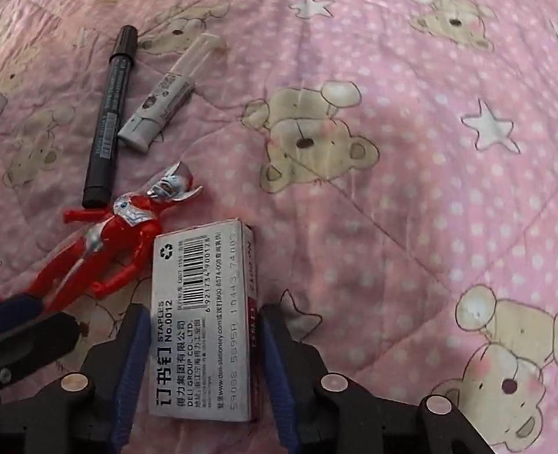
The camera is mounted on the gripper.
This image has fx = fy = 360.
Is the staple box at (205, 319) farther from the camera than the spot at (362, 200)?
no
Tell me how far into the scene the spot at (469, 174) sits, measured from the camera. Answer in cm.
13.4 centimeters
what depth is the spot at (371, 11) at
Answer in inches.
7.1 inches
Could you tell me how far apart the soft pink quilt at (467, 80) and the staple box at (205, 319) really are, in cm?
16.3 centimeters
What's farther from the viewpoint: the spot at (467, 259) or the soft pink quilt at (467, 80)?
the soft pink quilt at (467, 80)
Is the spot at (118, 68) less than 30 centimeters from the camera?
yes
